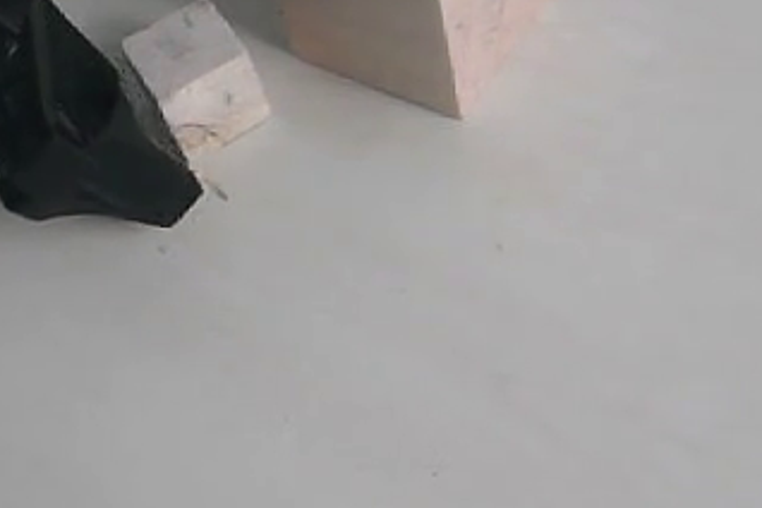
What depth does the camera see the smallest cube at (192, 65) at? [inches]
Looking through the camera, the smallest cube at (192, 65) is about 18.0 inches away.

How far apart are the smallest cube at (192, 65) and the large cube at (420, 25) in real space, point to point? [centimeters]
The direct distance between the smallest cube at (192, 65) and the large cube at (420, 25) works out to 9.4 centimeters.

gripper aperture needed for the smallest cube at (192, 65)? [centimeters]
A grasp on the smallest cube at (192, 65) requires a jaw opening of about 4.2 centimeters.

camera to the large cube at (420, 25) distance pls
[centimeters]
The large cube at (420, 25) sits 41.6 centimeters from the camera.

